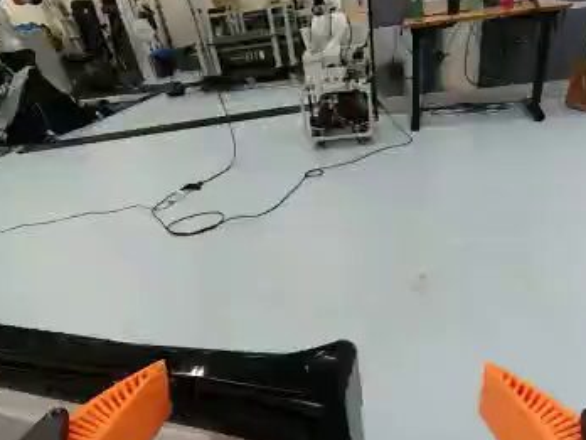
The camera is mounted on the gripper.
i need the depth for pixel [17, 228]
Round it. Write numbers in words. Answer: Two hundred seventy centimetres.
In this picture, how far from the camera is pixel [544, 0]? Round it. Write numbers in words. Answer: Two hundred eighty-six centimetres.
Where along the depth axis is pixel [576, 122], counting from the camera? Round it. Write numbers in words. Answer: Two hundred eighty-one centimetres.
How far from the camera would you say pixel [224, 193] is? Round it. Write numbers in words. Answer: Two hundred sixty-five centimetres.
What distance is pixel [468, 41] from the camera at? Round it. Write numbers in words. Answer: Three hundred thirty-five centimetres.
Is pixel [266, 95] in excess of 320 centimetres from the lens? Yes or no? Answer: Yes.
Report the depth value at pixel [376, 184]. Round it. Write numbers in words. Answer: Two hundred thirty-nine centimetres.
